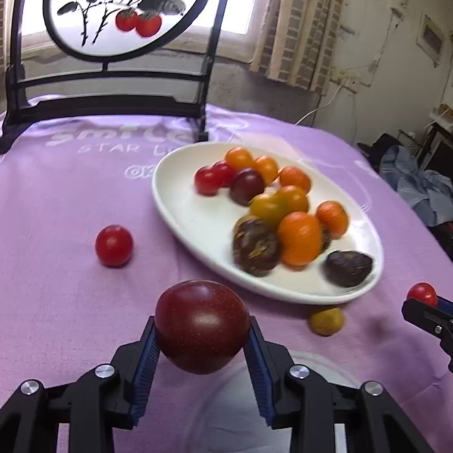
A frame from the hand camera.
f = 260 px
To bring the black framed painted screen to the dark red plum, should the robot move it toward the left or the right side of the image? -> right
From the small yellowish fruit @ (326,320), is the loose red tomato @ (114,246) down or up in the frame? -> up
Measured against the loose red tomato @ (114,246), does the white oval plate @ (188,220) sit left or right in the frame? -> right
Judging by the photo, is the black framed painted screen more to the left or more to the right than the small yellowish fruit @ (326,320)? -> left
In terms of width, is the dark red plum larger than 20 millimetres? Answer yes or no. -> yes
With the small yellowish fruit @ (326,320) as the destination, does the dark red plum travel closer to the camera or farther from the camera? -> farther
i need to know: does the dark red plum go farther from the camera or closer to the camera when it's moved to the white oval plate @ (188,220)? -> farther
So to get the loose red tomato @ (114,246) to the black framed painted screen, are we moving it closer to the camera or farther from the camera? -> farther
